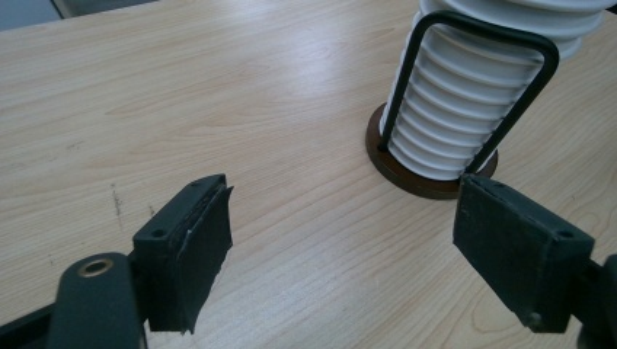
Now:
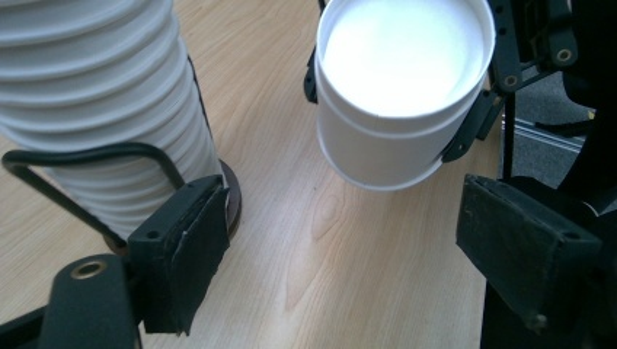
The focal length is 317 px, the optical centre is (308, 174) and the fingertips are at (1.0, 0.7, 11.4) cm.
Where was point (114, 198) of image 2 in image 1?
[459, 93]
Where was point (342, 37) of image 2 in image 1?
out of view
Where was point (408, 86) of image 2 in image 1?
out of view
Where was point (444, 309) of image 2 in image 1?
out of view
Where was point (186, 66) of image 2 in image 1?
out of view
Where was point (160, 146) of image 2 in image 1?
[561, 57]
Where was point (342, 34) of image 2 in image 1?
out of view
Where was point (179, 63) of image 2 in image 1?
out of view
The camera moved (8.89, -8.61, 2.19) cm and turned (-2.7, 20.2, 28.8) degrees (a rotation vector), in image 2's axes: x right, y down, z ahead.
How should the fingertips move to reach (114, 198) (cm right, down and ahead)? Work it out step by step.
Same point in image 1: (459, 93)
Lens distortion: small
Without the rotation = (459, 93) rotated by (2.7, -20.2, -28.8) degrees = (287, 51)
Shift in x = 287 - 114 = 173 px
Pixels from centre = 287 - 308 = -21 px
Depth = (focal length × move right - pixels from centre × move ahead) / shift = (317 × 8.89 - (-21) × 2.19) / 173 = (2818.13 - (-45.99)) / 173 = 2864.12 / 173 = 16.6 cm
Right of the camera = (x - centre x) × depth / focal length = (114 - 308) × 16.6 / 317 = -10.2 cm
Down from the camera = (y - centre y) × depth / focal length = (198 - 174) × 16.6 / 317 = 1.3 cm
From the fingertips = (right, down, depth) - fingertips = (-10.2, 1.3, 16.6) - (1.0, 0.7, 11.4) = (-11.2, 0.6, 5.2) cm
If I closed now, would that point be between the fingertips? no
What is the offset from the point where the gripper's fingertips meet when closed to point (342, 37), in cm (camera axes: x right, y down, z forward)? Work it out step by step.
Same point in image 1: out of view, so can't triangulate
Depth by eye ≈ 12.7 cm
Right of the camera = (x - centre x) × depth / focal length = (342 - 308) × 12.7 / 317 = 1.4 cm
Down from the camera = (y - centre y) × depth / focal length = (37 - 174) × 12.7 / 317 = -5.5 cm
From the fingertips = (right, down, depth) - fingertips = (1.4, -5.5, 12.7) - (1.0, 0.7, 11.4) = (0.4, -6.2, 1.3) cm
If I closed now, would that point be between the fingertips? no
